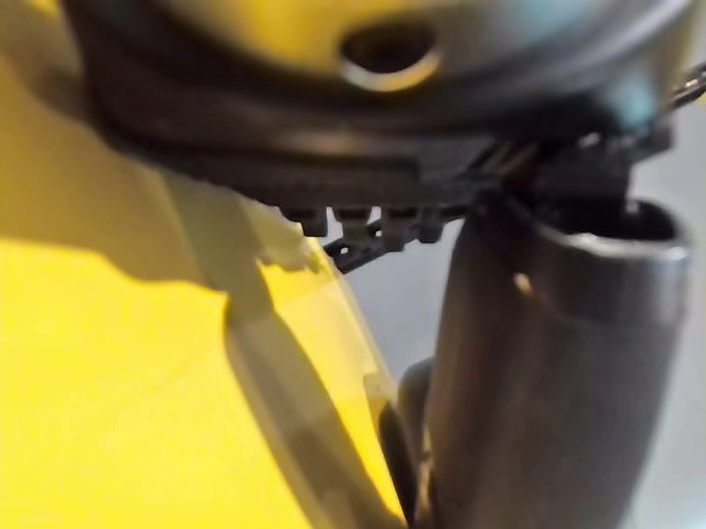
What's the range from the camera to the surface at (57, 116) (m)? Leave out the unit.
0.051
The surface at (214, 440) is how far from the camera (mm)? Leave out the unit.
52
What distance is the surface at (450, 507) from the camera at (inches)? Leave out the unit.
2.7
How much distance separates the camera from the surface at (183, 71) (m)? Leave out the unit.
0.044
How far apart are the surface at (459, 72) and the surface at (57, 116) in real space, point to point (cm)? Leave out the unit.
6.1
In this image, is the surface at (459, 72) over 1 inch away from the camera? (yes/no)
Yes
